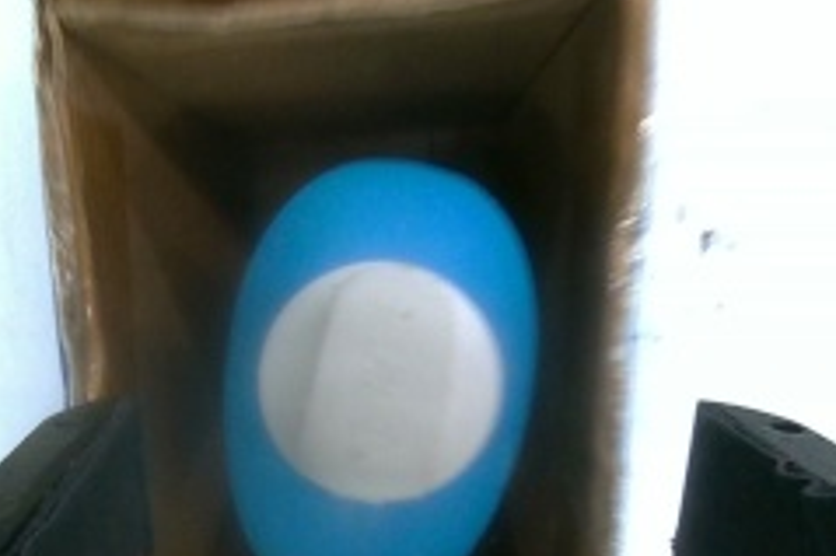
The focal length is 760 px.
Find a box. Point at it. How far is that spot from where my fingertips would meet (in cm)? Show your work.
Where the fingertips would meet: pixel (401, 442), depth ≈ 11.4 cm
Box: pixel (229, 78), depth ≈ 16.3 cm
Forward = object depth - fingertip depth = 16.3 - 11.4 = 4.9 cm
Right of the fingertips ≈ -3.3 cm
Down from the fingertips ≈ -7.5 cm
Straight-line distance = sqrt(forward^2 + right^2 + down^2) = sqrt(4.9^2 + (-3.3)^2 + (-7.5)^2) = 9.5 cm
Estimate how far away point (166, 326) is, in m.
0.176
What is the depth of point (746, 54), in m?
0.269
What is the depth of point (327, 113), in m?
0.213
